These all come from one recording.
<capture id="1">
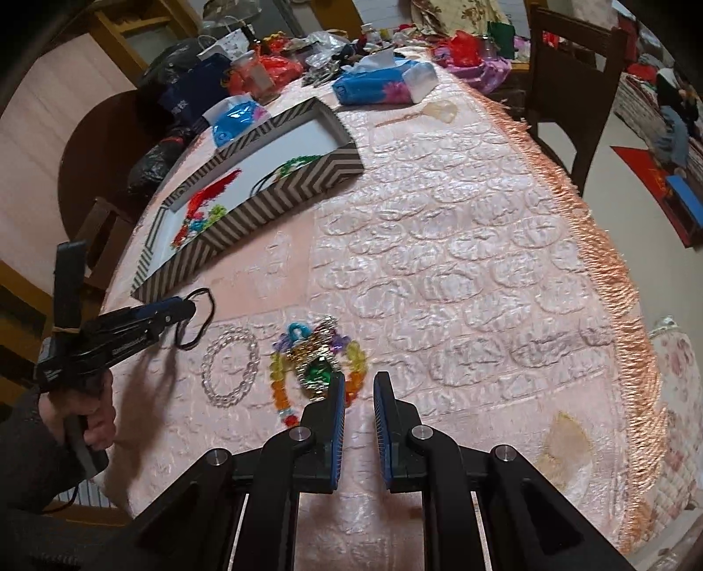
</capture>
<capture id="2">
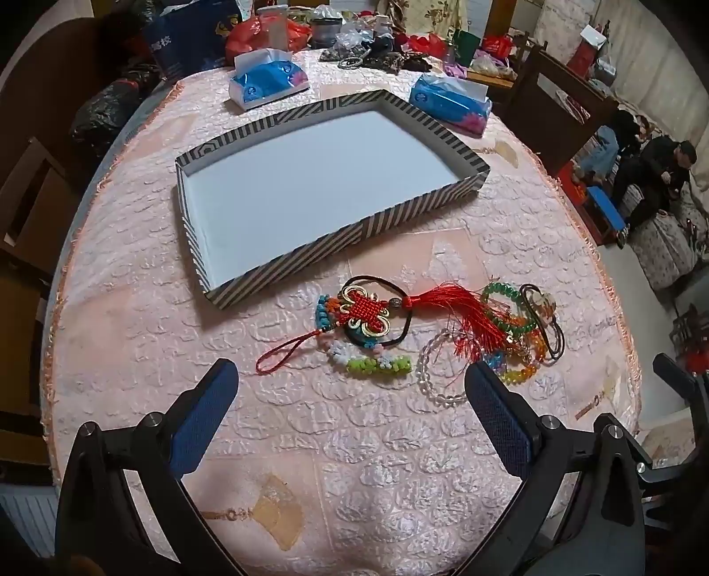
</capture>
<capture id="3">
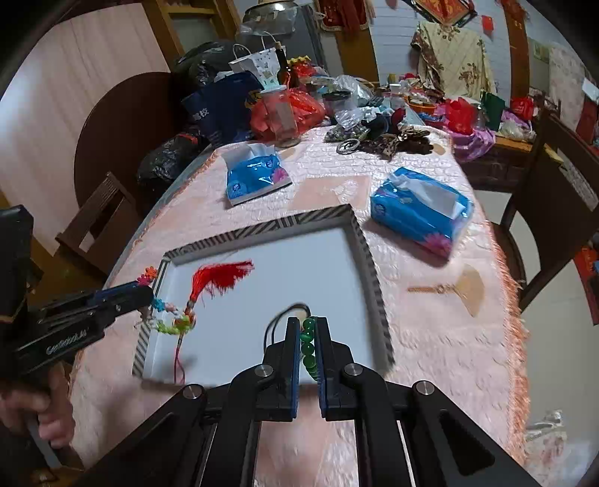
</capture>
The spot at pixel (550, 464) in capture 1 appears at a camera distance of ten centimetres.
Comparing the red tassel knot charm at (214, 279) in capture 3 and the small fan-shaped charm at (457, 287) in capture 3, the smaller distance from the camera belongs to the small fan-shaped charm.
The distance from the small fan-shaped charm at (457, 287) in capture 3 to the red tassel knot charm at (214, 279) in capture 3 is thirty-four centimetres.
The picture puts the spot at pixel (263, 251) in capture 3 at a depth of thirty-five centimetres.
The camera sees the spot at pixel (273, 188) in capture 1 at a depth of twenty-three centimetres.
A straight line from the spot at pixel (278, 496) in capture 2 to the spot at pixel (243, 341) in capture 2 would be thirteen centimetres long.
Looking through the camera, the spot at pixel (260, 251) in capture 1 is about twenty-four centimetres away.
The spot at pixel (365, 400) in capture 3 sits six centimetres from the camera.
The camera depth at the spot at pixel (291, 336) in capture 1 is eighteen centimetres.
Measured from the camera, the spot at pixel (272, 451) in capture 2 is eighteen centimetres away.
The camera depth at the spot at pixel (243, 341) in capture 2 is twenty-two centimetres.
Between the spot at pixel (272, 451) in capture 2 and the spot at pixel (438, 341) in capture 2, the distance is sixteen centimetres.
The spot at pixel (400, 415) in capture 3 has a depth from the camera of six centimetres.
